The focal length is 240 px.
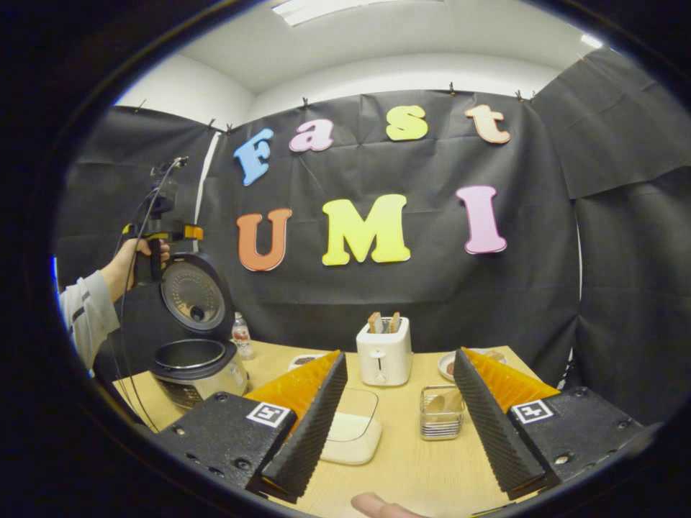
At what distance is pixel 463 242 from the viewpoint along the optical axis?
2.598ft

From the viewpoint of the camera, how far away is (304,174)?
1025 mm

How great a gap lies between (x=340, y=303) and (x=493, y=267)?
2.078 feet

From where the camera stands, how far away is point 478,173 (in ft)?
2.613

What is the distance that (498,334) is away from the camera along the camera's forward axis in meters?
0.724

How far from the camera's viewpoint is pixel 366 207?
0.945m

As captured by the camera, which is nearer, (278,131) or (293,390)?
(293,390)

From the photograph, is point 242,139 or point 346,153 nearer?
point 346,153

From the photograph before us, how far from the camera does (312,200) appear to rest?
100.8cm

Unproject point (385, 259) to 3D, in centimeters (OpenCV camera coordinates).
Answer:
(15.5, 0.1, 89.3)

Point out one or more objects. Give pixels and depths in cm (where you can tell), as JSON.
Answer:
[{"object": "small dish", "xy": [304, 358]}, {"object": "grey sleeve", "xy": [83, 316]}, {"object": "white rice box", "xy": [352, 435], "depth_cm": 29.0}, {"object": "chopstick holder", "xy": [440, 424], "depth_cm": 26.9}, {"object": "white toaster", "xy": [383, 350], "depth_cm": 51.3}, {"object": "plate", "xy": [450, 363]}]

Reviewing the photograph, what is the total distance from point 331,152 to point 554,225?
3.533ft

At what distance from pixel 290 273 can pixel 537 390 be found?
3.242ft

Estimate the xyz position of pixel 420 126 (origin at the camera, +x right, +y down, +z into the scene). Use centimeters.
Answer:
(32.1, -72.8, 90.1)

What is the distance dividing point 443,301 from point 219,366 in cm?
77.5

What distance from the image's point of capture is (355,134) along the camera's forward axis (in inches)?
38.79

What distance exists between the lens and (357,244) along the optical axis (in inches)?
36.88

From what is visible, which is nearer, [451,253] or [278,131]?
[451,253]
